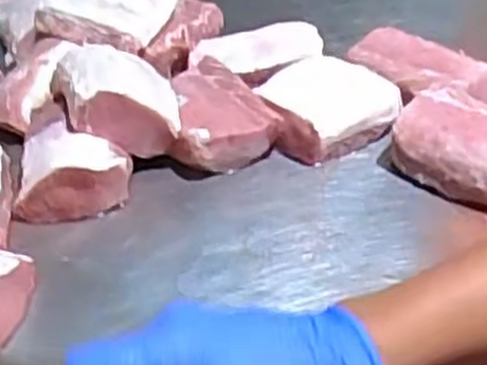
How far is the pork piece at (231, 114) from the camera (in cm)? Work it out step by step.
Opposite edges: (180, 120), (280, 120)
Actual span ≈ 11.7 cm
Span in pixels = 280 − 180 = 100 px
Focal length ≈ 800 px
Distance = focal length × actual span / span in pixels = 800 × 11.7 / 100 = 93.6 cm
